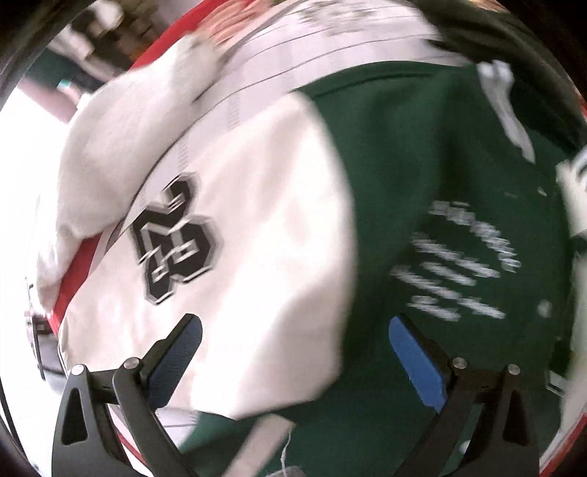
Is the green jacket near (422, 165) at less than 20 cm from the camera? Yes
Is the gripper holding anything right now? No, its jaws are open and don't appear to be holding anything.
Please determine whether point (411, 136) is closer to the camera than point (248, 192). Yes
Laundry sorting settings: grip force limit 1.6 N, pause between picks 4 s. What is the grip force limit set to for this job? 1.6 N
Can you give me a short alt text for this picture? An open gripper above a pile of clothes, with a dark green and cream garment on top.
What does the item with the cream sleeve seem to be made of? It seems to be made of soft fabric.
